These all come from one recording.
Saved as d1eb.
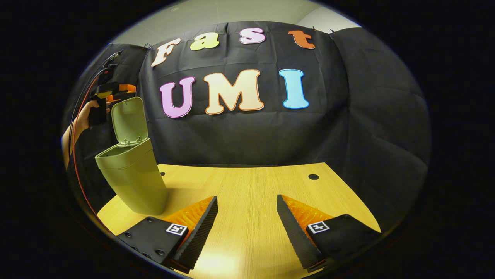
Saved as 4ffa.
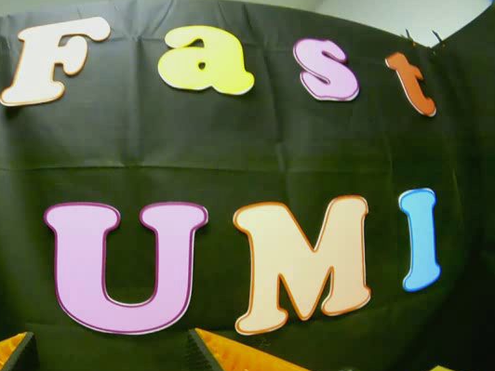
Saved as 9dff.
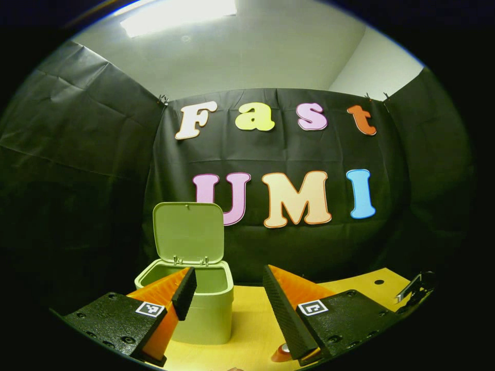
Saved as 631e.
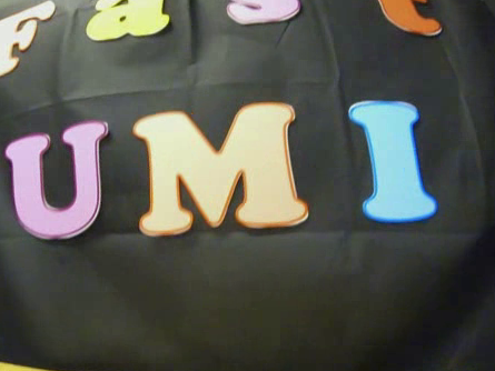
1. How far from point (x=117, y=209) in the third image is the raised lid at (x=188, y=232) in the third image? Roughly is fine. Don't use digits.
five hundred fifty millimetres
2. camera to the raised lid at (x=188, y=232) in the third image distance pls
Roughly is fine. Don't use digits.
three hundred eighty-two millimetres
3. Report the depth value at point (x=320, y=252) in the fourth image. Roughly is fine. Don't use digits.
six hundred ninety-two millimetres
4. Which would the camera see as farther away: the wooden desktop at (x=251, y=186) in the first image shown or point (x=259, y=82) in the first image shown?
point (x=259, y=82) in the first image shown
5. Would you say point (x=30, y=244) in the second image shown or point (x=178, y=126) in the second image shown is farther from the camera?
point (x=178, y=126) in the second image shown
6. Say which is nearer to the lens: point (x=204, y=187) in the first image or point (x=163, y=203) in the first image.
point (x=163, y=203) in the first image
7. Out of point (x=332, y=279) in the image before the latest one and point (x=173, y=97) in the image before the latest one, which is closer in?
point (x=332, y=279) in the image before the latest one
